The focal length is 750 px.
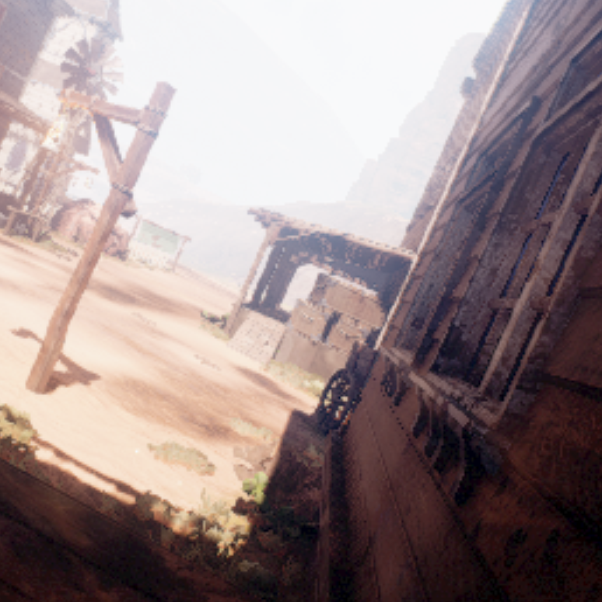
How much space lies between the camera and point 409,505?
2.74 meters

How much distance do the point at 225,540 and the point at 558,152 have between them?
3826mm

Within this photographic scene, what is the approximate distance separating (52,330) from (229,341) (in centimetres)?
1187

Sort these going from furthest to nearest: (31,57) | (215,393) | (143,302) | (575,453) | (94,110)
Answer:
1. (31,57)
2. (143,302)
3. (215,393)
4. (94,110)
5. (575,453)

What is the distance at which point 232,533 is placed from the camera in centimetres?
567

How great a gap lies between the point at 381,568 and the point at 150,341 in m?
11.7

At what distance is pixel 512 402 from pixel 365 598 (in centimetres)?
122

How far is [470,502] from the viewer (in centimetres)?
203

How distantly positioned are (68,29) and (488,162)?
48986 millimetres

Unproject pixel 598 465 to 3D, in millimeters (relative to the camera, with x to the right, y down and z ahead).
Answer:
(481, 270, 1406)

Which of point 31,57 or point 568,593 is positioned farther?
point 31,57

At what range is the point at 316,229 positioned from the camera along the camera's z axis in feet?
68.0

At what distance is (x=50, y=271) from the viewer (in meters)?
17.6

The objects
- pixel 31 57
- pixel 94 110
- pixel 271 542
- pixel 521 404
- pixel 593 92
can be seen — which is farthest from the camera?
pixel 31 57

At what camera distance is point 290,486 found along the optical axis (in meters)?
7.33

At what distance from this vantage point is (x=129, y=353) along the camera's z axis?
1191 cm

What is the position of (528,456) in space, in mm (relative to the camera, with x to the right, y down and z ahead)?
(463, 323, 1751)

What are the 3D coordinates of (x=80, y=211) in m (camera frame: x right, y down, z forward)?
(-10.21, -4.17, 32.78)

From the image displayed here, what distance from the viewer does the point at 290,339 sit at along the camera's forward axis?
20879 mm

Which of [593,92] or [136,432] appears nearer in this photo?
[593,92]

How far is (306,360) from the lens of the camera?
20861 mm

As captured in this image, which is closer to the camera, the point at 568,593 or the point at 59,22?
the point at 568,593

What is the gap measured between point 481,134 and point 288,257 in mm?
21661
